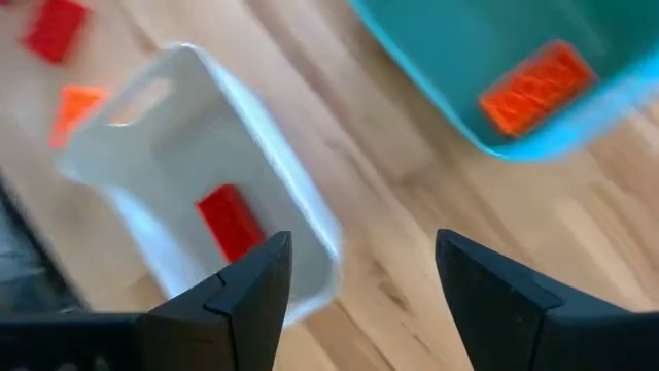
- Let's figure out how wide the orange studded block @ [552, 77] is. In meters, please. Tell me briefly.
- Width-wise, the orange studded block @ [552, 77] comes in at 0.044 m.
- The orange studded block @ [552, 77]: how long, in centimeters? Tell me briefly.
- At full length, the orange studded block @ [552, 77] measures close to 7.4 cm.
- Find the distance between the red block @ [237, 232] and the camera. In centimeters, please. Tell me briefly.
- The red block @ [237, 232] sits 28.3 cm from the camera.
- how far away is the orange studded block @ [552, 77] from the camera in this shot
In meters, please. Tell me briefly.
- The distance from the camera to the orange studded block @ [552, 77] is 0.243 m.
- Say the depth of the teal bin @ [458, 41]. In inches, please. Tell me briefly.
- The range from the camera to the teal bin @ [458, 41] is 10.2 in.
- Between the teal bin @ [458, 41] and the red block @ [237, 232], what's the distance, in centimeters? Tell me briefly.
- The teal bin @ [458, 41] and the red block @ [237, 232] are 23.5 cm apart.
